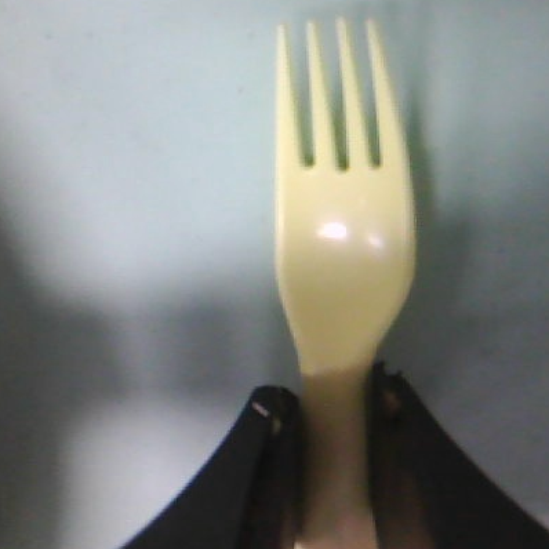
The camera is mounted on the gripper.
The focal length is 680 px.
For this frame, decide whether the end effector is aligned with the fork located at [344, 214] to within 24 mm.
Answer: No
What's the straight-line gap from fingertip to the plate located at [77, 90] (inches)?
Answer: 3.0 in
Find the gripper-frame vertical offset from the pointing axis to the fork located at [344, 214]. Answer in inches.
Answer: Up by 1.4 in
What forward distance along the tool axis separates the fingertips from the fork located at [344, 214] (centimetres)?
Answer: 1.0 cm
